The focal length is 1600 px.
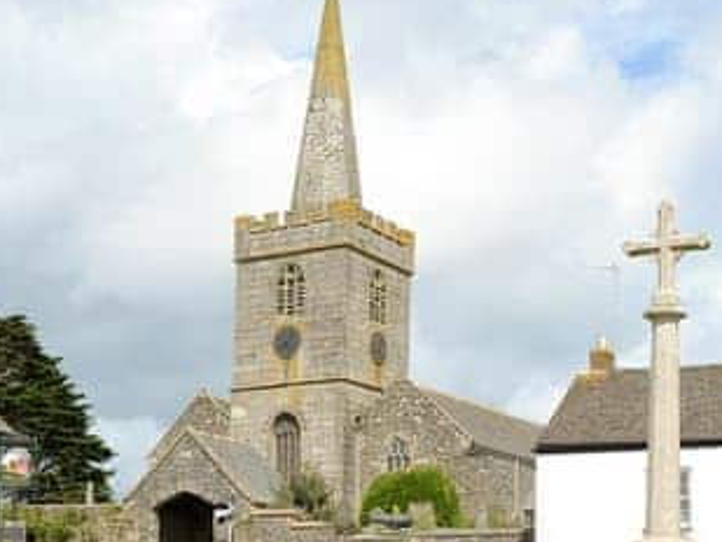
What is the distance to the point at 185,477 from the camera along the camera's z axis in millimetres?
57585

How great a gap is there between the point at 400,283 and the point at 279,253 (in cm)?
610

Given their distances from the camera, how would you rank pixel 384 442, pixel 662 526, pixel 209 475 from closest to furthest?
pixel 662 526 → pixel 209 475 → pixel 384 442

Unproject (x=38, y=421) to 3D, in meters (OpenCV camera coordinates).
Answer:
(-14.06, 6.57, 69.57)

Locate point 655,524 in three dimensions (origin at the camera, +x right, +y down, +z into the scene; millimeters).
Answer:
(2933, 2524, 15843)

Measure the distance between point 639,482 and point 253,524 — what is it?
13727 millimetres

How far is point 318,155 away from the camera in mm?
72840

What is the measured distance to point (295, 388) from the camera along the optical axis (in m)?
70.4

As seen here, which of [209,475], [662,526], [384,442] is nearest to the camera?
[662,526]

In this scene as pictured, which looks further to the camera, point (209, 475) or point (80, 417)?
point (80, 417)

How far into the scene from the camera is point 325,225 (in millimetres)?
71285

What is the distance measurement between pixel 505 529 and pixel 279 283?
26423mm

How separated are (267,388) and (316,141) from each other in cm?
1146

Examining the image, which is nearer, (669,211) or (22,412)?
(669,211)

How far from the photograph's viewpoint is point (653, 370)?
16.7 metres

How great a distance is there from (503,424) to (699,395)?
85.9ft

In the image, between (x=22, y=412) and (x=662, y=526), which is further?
(x=22, y=412)

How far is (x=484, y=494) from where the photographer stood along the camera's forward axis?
63.1 m

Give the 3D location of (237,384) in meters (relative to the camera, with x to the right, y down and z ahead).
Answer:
(-5.61, 5.14, 72.39)

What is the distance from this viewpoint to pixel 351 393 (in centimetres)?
6962

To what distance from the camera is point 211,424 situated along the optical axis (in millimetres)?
74473

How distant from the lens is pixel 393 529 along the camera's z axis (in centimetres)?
5292

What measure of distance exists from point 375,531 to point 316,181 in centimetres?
2542
